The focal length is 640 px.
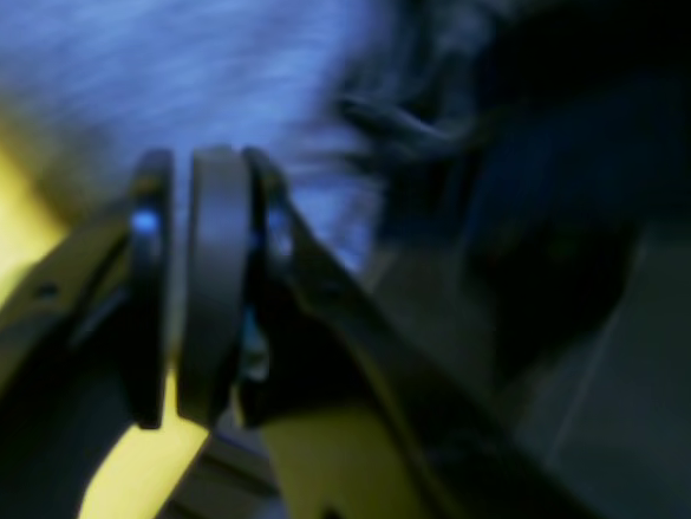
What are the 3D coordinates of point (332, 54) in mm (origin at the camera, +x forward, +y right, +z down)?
(237, -6, -75)

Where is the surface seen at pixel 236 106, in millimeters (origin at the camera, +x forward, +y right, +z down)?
(202, -35, -49)

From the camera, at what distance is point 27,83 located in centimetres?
15.2

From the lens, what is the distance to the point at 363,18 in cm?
25.0

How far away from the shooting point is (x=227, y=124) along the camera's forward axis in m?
0.199

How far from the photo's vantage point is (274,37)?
215mm

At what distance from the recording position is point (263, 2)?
0.212 meters

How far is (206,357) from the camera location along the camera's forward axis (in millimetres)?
96

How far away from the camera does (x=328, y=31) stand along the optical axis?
0.235 metres

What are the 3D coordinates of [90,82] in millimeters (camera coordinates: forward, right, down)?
(164, -69, -49)

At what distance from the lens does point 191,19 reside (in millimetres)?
189

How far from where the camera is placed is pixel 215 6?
0.197 meters
